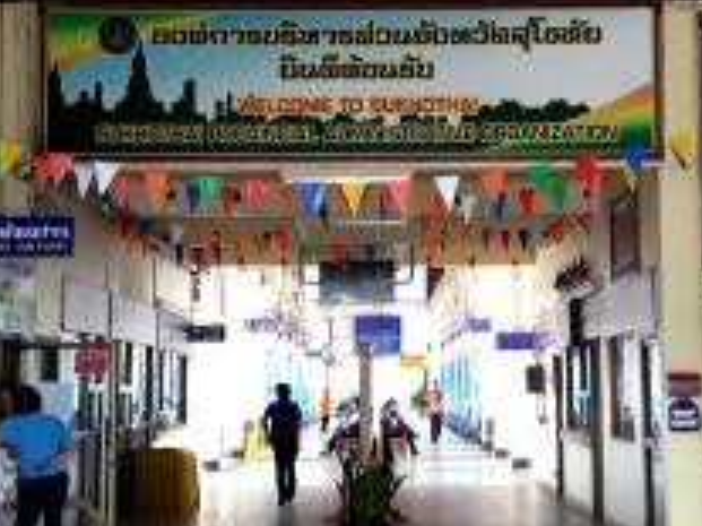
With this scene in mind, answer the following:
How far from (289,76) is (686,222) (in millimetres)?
3175

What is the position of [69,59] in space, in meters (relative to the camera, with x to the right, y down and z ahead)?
(-2.07, -1.50, 11.39)

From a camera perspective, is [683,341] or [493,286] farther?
[493,286]

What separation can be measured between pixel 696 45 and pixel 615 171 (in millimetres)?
1143

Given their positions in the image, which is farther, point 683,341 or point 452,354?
point 452,354

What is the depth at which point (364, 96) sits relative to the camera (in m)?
11.4

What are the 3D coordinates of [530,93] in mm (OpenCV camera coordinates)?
(1325, -1249, 11342)

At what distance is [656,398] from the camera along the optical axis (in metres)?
12.1

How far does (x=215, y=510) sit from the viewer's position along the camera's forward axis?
53.2 feet

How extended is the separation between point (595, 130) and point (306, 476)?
11.7 m

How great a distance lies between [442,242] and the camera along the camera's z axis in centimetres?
1878

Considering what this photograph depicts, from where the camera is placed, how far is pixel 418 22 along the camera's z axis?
11.4 meters

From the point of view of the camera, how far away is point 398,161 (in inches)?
443

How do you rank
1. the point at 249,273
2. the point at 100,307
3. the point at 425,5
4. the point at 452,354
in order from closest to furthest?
1. the point at 425,5
2. the point at 100,307
3. the point at 249,273
4. the point at 452,354

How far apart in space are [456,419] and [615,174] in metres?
33.5

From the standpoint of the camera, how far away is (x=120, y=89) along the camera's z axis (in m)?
11.4

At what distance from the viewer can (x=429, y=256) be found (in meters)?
20.6

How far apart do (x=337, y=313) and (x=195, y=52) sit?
98.7ft

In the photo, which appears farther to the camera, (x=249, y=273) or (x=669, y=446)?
(x=249, y=273)

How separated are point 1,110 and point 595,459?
6978 millimetres

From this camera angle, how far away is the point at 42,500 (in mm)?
10496

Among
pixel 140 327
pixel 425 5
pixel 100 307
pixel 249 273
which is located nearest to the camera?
pixel 425 5

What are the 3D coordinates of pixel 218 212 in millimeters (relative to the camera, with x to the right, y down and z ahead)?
(-1282, -497, 15080)
